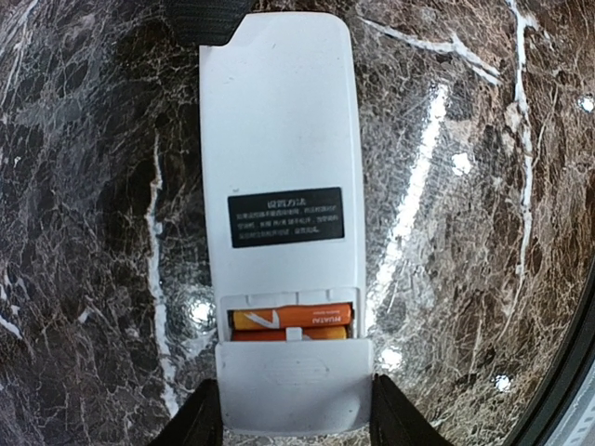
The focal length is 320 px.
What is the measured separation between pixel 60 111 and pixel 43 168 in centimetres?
2.7

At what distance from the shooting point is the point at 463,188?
0.403 feet

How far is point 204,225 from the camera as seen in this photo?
11.9cm

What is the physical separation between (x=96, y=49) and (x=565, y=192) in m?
0.242

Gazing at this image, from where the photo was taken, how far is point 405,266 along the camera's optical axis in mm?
125

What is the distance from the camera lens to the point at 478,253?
12.6 cm

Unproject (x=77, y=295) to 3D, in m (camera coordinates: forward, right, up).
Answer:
(0.120, -0.096, -0.032)

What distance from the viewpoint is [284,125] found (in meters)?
0.099

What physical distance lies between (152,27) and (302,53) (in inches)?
2.72

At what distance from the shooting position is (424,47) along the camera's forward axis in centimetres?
11.5

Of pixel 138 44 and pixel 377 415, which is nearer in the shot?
pixel 377 415

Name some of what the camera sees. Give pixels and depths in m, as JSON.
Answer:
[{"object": "white remote control", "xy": [279, 121], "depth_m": 0.099}]

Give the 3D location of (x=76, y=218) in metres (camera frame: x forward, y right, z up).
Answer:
(0.117, -0.092, 0.002)

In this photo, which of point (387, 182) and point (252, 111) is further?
point (387, 182)

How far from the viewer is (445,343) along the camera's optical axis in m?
0.130

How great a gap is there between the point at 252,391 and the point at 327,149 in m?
0.080

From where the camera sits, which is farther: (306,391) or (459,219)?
(459,219)

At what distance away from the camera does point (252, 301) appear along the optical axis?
0.106 meters
